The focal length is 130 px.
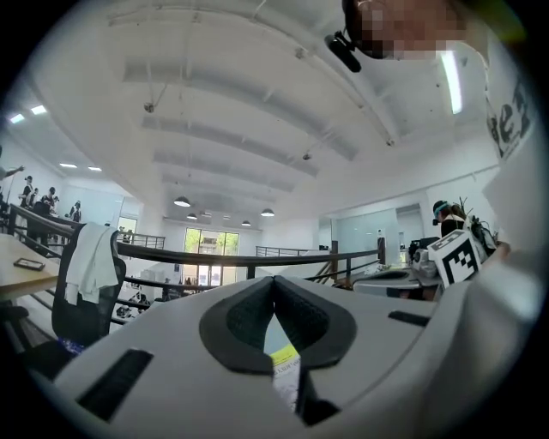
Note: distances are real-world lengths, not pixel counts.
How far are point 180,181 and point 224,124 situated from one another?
3.440 metres

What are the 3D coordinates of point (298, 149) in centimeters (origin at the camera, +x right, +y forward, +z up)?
(73.5, 360.7, 204.0)

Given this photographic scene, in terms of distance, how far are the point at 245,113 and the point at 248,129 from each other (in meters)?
0.516

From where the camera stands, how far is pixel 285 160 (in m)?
4.041

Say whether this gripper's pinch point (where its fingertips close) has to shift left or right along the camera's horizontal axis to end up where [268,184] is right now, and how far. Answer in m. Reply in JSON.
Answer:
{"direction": "left", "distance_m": 0.287}

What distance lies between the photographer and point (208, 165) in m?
4.231

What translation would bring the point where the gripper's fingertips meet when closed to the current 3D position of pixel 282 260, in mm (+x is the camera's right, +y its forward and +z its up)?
(61, 970, -323)

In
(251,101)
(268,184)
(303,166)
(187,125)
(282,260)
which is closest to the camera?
(282,260)

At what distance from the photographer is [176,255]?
2.317 ft

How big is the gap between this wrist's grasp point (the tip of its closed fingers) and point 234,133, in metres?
3.857

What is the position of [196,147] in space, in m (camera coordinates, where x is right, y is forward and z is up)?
(-2.421, 3.325, 2.156)

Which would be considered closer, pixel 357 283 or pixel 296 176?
pixel 357 283

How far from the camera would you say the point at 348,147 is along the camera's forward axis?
10.101 ft

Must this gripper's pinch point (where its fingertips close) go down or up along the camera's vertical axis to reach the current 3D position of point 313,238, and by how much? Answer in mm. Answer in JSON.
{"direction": "down", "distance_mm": 812}

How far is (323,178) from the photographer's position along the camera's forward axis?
4601mm

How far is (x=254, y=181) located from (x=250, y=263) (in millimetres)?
4582

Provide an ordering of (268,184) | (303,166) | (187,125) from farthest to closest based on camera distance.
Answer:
(268,184) > (303,166) > (187,125)

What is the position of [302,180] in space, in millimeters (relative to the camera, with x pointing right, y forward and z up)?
(1175, 5285, 1547)

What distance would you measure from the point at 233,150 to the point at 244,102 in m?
1.880

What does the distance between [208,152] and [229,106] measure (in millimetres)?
1858

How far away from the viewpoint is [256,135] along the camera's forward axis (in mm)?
3103

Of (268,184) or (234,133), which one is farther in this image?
(268,184)

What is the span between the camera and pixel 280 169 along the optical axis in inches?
179.90

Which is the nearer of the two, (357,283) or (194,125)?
(357,283)

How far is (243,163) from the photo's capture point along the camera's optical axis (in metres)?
4.285

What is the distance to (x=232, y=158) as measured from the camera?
397.8 cm

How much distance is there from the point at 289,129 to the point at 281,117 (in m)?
0.674
